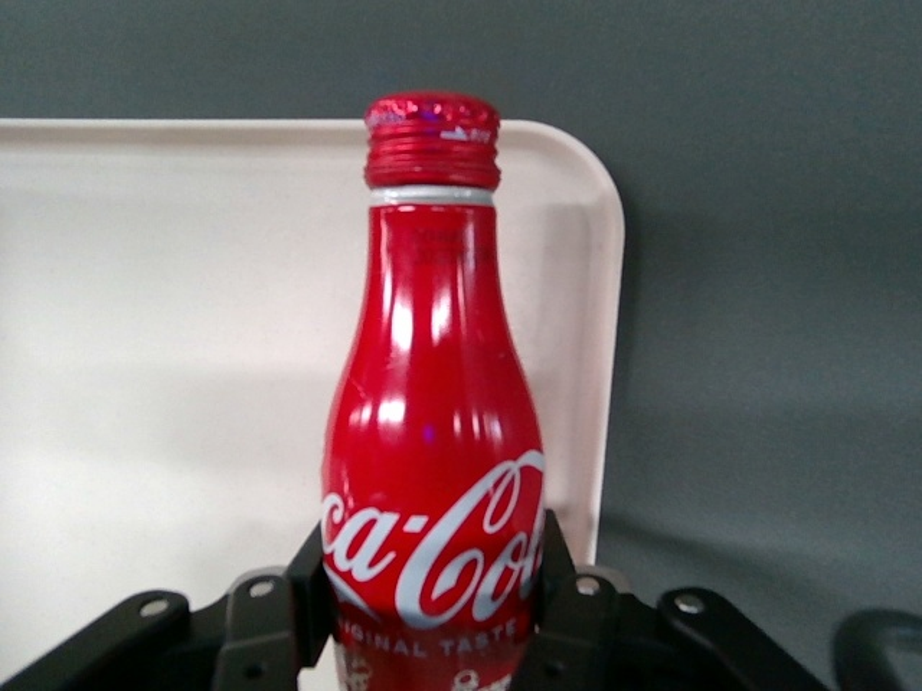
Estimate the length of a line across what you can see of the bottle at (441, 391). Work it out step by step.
Actual span ≈ 3.9 cm
Endpoints: (337, 391), (527, 391)
Span in the image = 527 − 337 = 190 px
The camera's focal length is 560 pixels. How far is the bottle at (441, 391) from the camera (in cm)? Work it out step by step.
Distance = focal length × actual span / span in the image = 560 × 3.9 / 190 = 11.5 cm
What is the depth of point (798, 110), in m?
0.172
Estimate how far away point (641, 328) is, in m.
0.180
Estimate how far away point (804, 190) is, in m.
0.171
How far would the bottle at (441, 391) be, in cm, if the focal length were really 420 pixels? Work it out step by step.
Distance = focal length × actual span / span in the image = 420 × 3.9 / 190 = 8.6 cm
